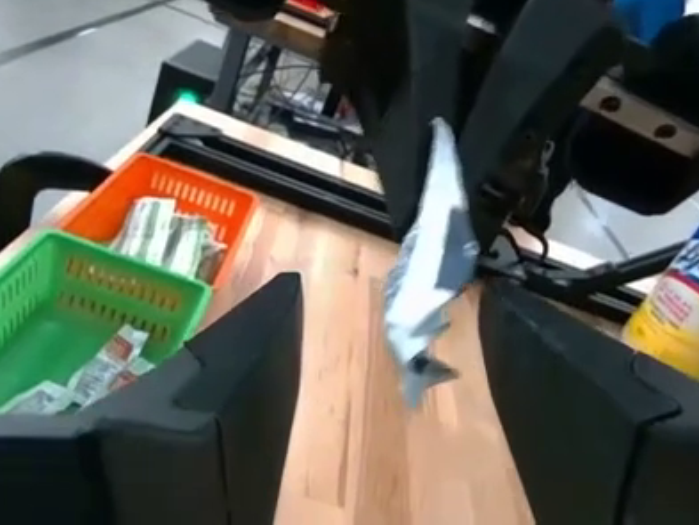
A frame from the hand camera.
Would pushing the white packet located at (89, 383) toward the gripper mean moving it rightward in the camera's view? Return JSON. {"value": "yes"}
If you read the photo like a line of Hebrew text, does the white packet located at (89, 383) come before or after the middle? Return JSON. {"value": "after"}
